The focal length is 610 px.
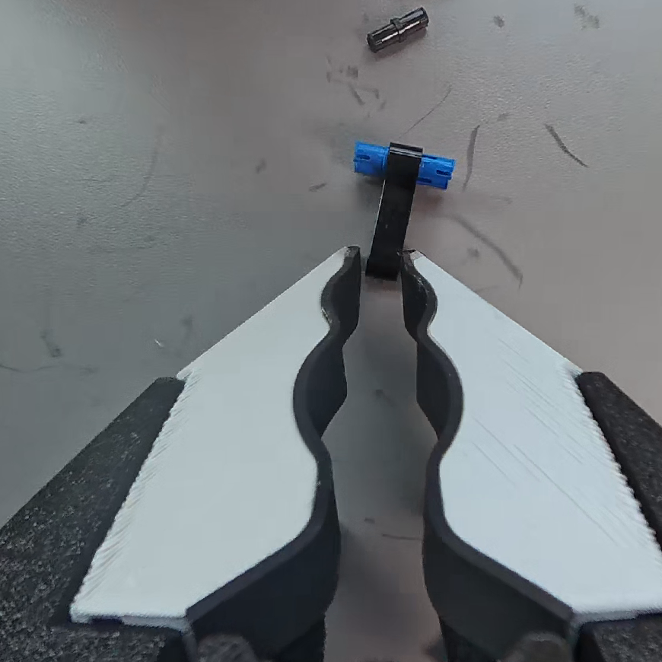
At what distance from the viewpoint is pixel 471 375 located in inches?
3.69

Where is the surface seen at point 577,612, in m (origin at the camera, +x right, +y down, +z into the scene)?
(0.026, 0.029, 0.062)

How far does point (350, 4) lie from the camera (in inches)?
6.26

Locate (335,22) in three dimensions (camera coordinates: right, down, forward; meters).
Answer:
(0.002, -0.081, 0.159)

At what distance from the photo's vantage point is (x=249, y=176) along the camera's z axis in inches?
6.25

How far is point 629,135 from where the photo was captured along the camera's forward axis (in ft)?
0.496

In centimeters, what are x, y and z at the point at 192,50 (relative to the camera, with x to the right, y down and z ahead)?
(-3.5, -7.3, 16.2)

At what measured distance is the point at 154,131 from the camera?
161mm

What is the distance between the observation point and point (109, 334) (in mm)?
159

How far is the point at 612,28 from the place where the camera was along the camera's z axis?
15.3cm

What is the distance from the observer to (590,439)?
81 mm

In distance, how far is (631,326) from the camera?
14.9 cm
